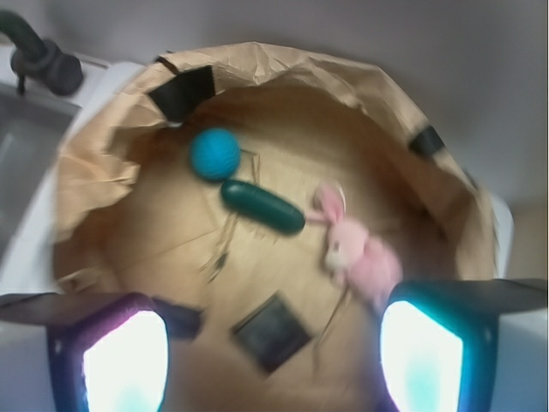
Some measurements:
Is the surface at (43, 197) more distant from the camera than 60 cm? no
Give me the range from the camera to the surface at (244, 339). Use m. 0.221 m
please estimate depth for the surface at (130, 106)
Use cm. 15.3 cm
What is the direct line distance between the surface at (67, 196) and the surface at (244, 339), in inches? 6.3 in
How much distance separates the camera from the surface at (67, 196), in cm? 14.8 cm
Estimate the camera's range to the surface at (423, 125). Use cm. 15.8 cm
